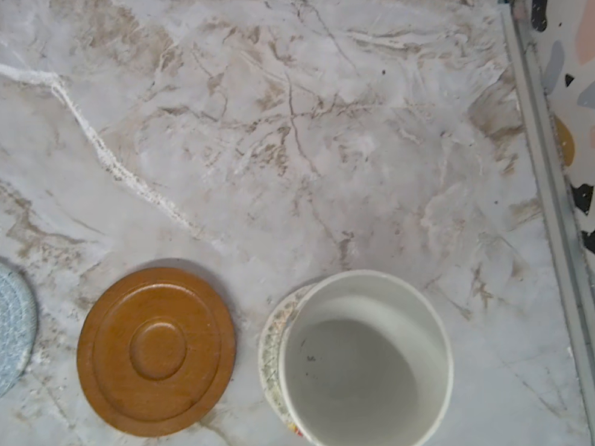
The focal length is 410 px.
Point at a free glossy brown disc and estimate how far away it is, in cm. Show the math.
Location: (156, 343)
Edge pixels: (77, 352), (234, 352)
Size in pixels = 234 - 77 = 157 px
Real size: about 10.8 cm
Distance from the camera = focal length * real size / size in pixels = 410 * 10.8 / 157 = 28.2 cm
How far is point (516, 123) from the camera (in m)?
0.352
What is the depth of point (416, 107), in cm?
35.4
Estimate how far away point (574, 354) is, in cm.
30.3
